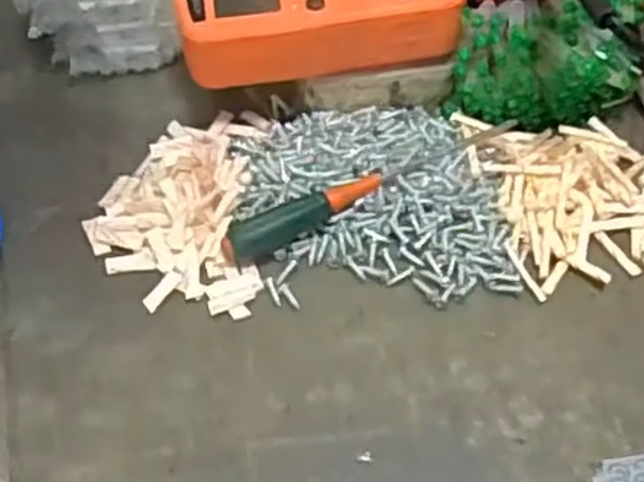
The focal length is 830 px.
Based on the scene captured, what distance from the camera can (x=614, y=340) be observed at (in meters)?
0.346

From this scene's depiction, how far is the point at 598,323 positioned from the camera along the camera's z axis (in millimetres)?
350

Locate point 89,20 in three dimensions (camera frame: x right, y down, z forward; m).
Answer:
(-0.114, -0.107, 0.415)

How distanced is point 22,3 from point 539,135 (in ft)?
0.849

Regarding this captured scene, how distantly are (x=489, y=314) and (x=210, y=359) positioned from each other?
0.120 metres

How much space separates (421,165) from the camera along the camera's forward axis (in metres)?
0.385

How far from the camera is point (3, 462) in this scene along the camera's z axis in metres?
0.319

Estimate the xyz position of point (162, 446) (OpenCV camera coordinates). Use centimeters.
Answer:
(-6.2, 8.0, 32.0)

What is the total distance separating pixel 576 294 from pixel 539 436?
2.74 inches

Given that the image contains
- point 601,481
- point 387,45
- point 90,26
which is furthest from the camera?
point 90,26

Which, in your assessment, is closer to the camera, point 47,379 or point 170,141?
point 47,379

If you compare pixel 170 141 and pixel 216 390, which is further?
pixel 170 141

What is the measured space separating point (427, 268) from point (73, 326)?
0.155 m

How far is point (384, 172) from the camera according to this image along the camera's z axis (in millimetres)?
382

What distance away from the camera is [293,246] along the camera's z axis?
1.212 ft

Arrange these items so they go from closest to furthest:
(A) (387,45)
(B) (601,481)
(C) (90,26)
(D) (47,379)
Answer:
(B) (601,481), (D) (47,379), (A) (387,45), (C) (90,26)

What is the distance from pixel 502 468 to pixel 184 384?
132 millimetres

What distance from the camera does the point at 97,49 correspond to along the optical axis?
425mm

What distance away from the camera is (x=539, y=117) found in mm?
401

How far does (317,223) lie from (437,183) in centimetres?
6.0

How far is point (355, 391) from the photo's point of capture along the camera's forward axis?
1.099ft

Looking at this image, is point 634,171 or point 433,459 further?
point 634,171

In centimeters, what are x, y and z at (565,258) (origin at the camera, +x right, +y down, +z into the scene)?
(10.8, 0.8, 36.2)
